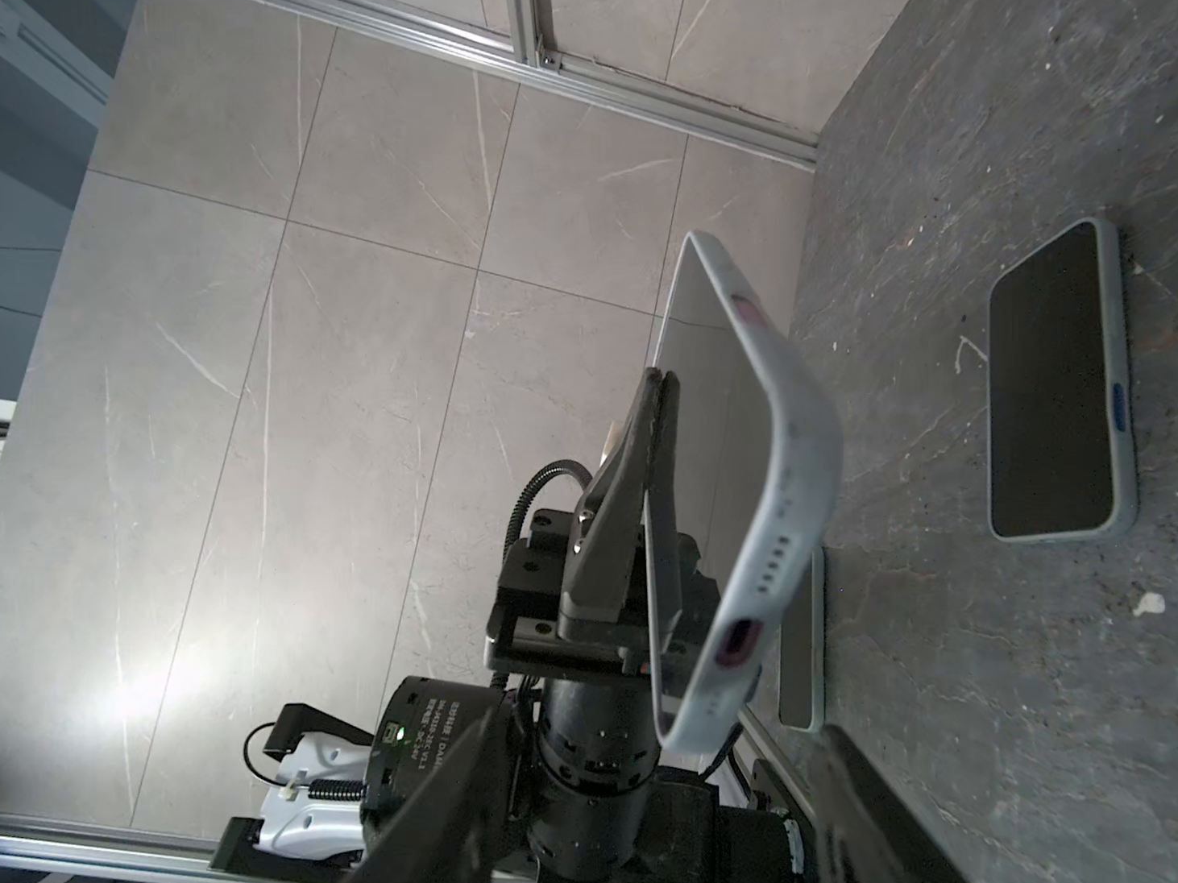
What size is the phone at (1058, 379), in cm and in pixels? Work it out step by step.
Physical span: about 14.8 cm
Opposite edges: (1054, 238), (1063, 540)
Span in the image = sqrt((1063 - 1054)^2 + (540 - 238)^2) = 302 px
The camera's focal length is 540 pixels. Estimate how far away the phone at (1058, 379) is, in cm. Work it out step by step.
Distance from the camera = focal length * physical span / span in the image = 540 * 14.8 / 302 = 26.5 cm
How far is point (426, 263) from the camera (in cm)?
73.8
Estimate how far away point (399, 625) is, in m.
0.698
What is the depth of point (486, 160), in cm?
75.9
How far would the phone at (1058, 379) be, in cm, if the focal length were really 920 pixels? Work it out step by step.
Distance from the camera = focal length * physical span / span in the image = 920 * 14.8 / 302 = 45.1 cm
